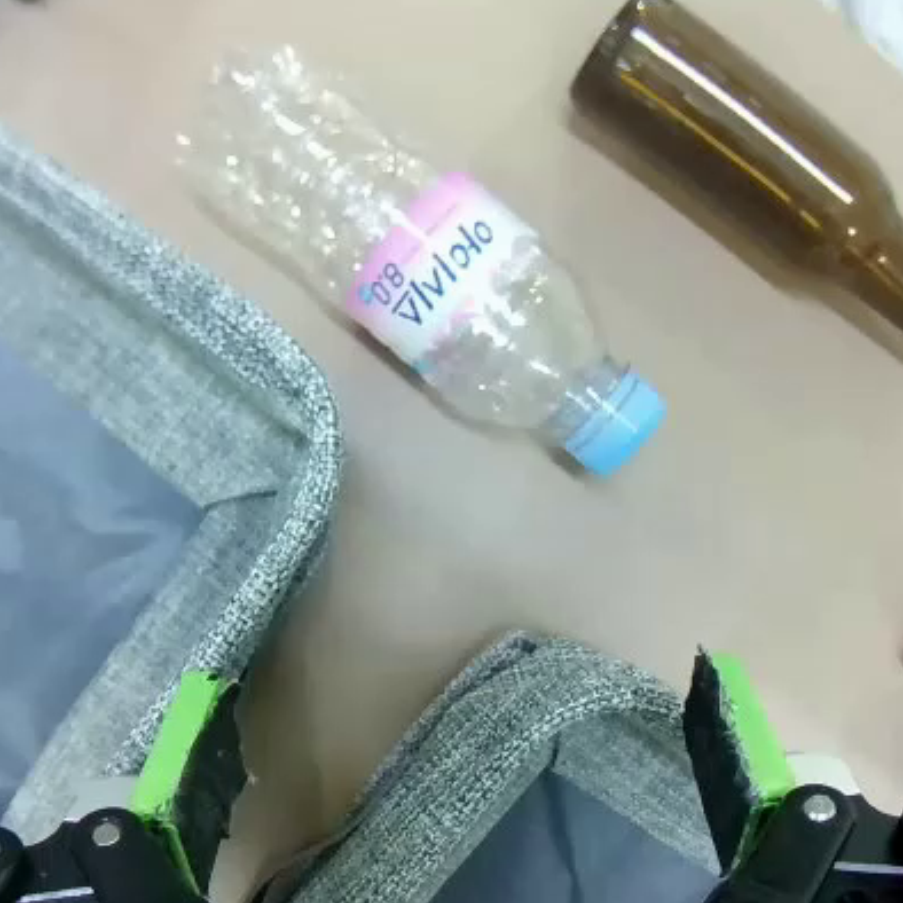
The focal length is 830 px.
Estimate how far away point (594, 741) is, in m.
0.245
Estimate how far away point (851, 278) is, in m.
0.277
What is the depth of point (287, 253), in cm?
26.9
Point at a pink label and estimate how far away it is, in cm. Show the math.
Position in the image: (425, 280)
Opposite edges: (377, 336), (497, 200)
Span in the image = √((497 - 377)² + (336 - 200)²) = 181 px
True span ≈ 5.6 cm
Distance from the camera = focal length · true span / span in the image = 830 · 5.6 / 181 = 25.7 cm
